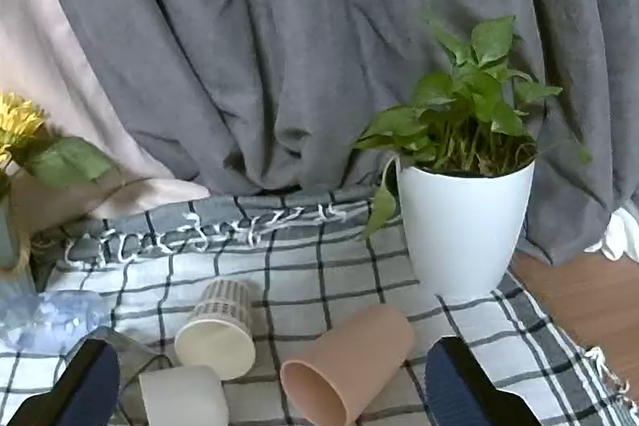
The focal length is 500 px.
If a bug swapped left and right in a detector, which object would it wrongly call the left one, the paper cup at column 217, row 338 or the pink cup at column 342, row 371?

the pink cup

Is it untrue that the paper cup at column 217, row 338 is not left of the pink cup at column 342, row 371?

yes

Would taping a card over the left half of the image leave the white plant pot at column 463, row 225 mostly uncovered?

yes

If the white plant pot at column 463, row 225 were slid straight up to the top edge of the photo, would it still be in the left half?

no

